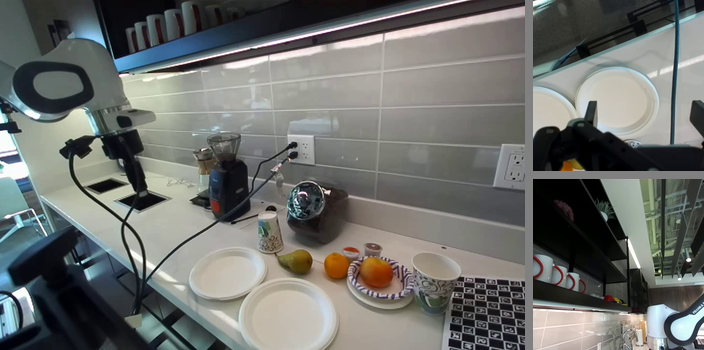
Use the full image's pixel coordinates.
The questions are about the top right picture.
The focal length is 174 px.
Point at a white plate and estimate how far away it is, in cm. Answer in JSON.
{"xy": [617, 99], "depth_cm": 47.9}
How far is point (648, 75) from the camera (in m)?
0.444
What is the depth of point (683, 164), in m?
0.083
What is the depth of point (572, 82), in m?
0.471
